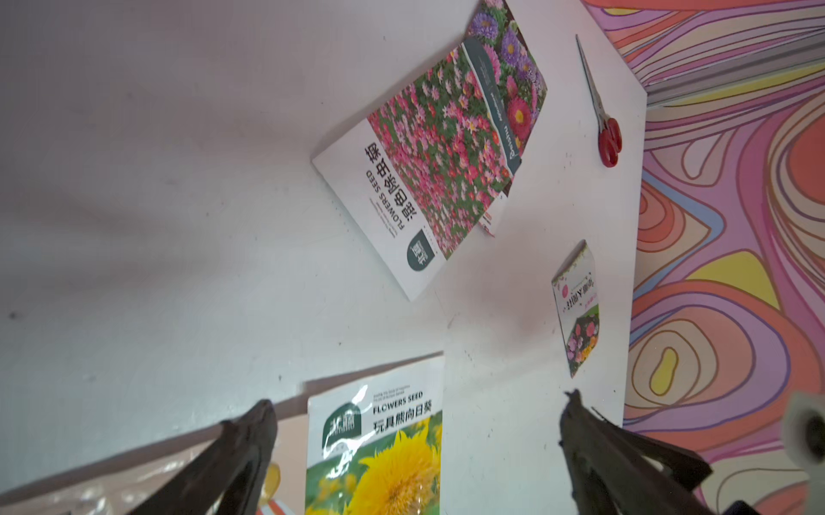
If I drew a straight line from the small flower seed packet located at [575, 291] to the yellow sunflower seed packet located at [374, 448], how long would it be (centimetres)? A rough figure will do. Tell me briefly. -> Best guess: 31 centimeters.
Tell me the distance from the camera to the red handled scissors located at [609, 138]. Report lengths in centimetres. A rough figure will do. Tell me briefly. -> 41 centimeters.
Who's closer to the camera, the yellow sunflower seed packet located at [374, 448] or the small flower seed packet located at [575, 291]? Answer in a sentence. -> The closer one is the yellow sunflower seed packet.
